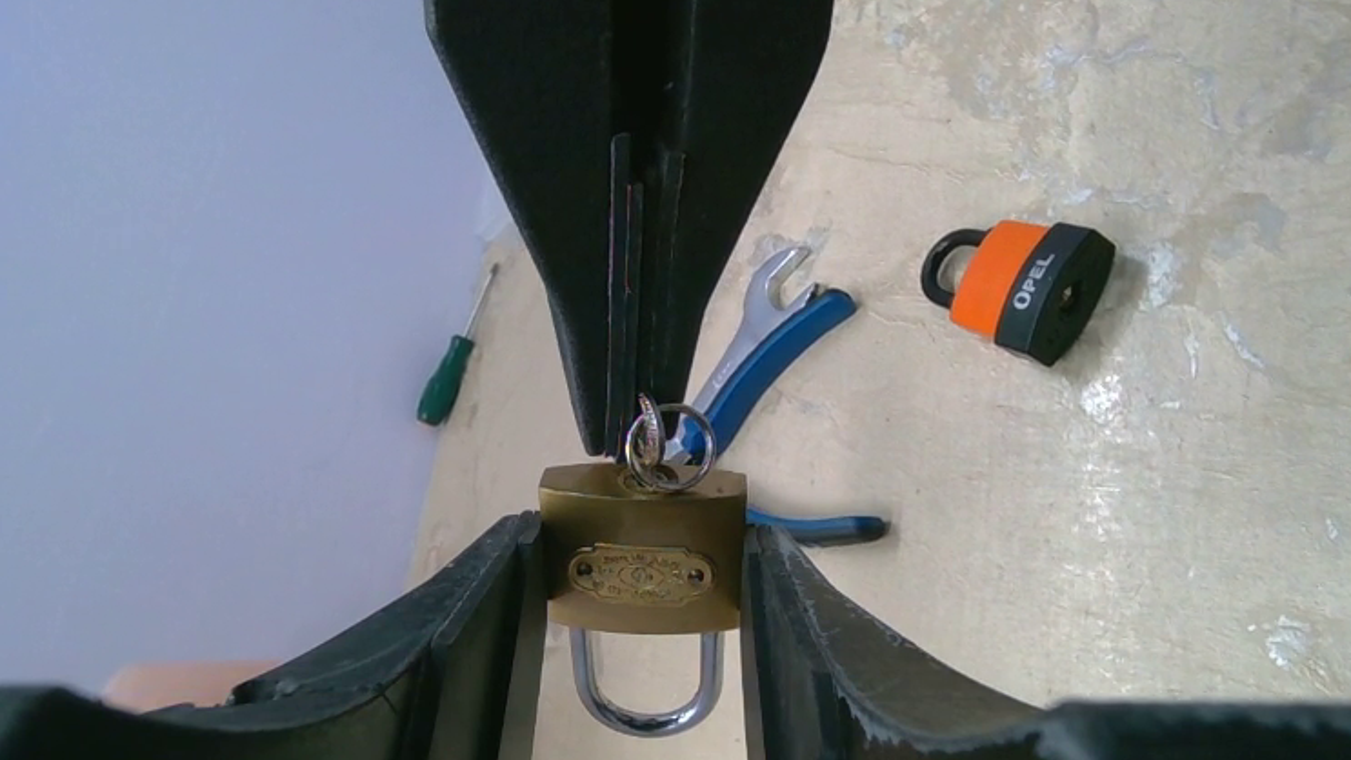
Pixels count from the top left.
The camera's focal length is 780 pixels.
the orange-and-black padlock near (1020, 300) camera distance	26 cm
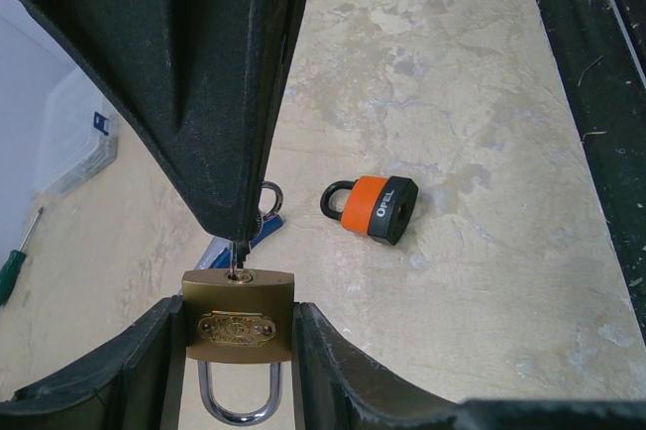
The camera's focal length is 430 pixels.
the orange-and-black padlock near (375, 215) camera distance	29 cm
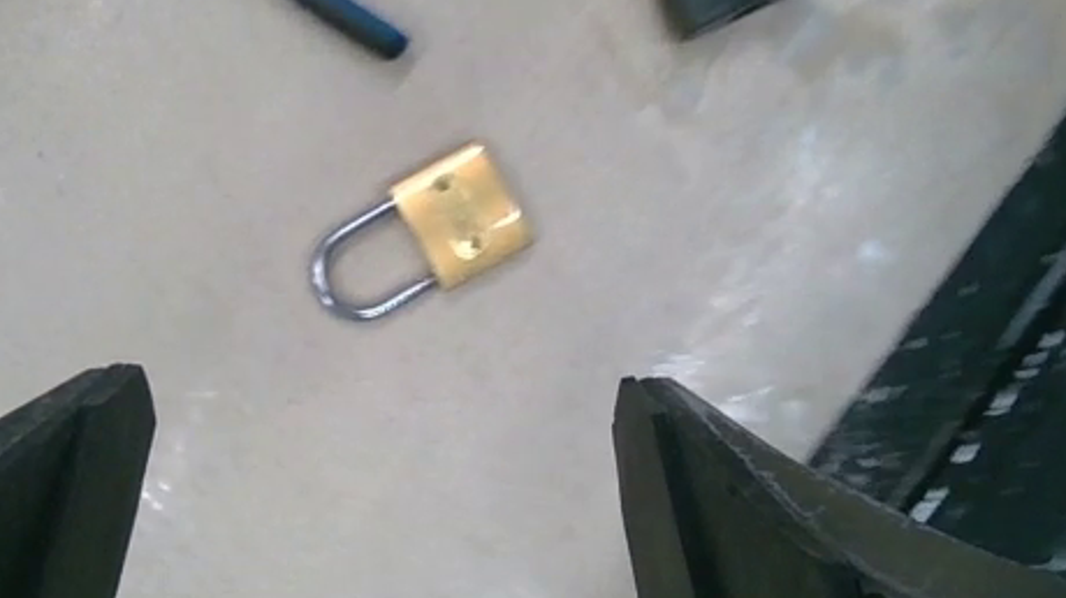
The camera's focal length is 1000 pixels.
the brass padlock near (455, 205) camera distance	30 cm
